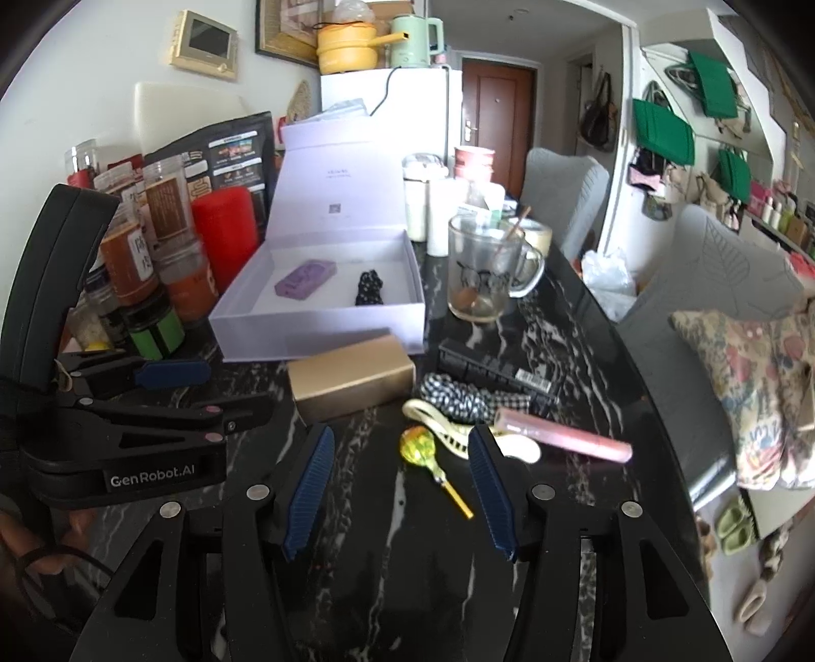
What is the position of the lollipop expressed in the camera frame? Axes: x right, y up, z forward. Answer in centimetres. (1.7, -7.2, 21.2)
